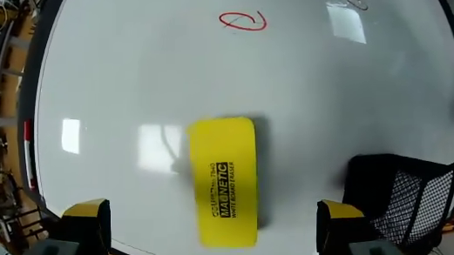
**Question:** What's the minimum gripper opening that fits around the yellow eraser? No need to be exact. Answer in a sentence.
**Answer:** The yellow eraser is roughly 5 cm across.

